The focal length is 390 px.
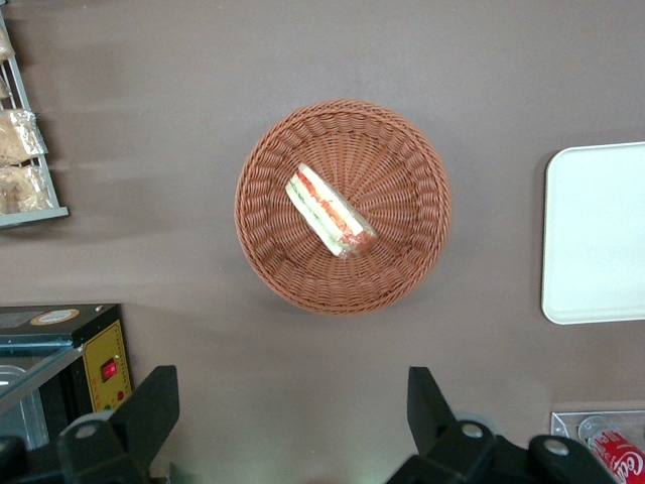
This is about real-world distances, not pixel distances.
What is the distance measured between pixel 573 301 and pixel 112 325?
71.5cm

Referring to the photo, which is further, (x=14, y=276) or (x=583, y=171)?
(x=14, y=276)

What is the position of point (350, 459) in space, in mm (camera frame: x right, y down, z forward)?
(43, 367, 673)

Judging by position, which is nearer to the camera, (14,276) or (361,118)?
(361,118)

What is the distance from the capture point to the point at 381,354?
631mm

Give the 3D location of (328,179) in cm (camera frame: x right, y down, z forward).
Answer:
(0.4, -9.6, 55.7)

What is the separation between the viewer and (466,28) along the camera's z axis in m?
0.529

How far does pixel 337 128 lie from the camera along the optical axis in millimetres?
543

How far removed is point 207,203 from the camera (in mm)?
592

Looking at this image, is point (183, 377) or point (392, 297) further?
point (183, 377)

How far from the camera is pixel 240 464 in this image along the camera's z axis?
0.684 metres

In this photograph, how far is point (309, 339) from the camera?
0.631m

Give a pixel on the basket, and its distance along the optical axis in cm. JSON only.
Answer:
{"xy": [403, 272], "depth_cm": 56.5}

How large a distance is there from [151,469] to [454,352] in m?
0.569

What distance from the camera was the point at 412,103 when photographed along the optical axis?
551 millimetres

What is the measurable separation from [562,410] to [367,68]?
62.3cm

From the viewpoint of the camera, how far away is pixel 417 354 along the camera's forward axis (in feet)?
2.063

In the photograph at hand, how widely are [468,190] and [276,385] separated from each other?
43.5 centimetres
